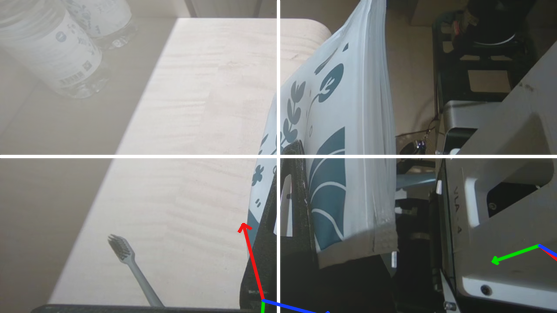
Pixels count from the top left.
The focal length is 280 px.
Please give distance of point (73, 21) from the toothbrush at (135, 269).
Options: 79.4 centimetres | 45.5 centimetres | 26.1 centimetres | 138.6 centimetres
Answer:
26.1 centimetres
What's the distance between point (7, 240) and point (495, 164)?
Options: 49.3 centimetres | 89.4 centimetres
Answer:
49.3 centimetres
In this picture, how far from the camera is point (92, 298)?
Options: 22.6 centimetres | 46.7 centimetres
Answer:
22.6 centimetres
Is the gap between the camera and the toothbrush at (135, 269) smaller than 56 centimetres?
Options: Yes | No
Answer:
Yes
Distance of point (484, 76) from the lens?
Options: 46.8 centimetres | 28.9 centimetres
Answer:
46.8 centimetres
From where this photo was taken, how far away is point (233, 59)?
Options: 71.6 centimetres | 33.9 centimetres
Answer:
33.9 centimetres
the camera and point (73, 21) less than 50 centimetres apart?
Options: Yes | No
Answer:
Yes
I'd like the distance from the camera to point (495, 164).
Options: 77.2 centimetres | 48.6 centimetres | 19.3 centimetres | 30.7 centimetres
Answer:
30.7 centimetres
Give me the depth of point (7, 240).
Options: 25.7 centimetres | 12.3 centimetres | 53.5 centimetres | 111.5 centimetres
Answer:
25.7 centimetres
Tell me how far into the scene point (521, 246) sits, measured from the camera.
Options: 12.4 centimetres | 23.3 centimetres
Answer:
23.3 centimetres
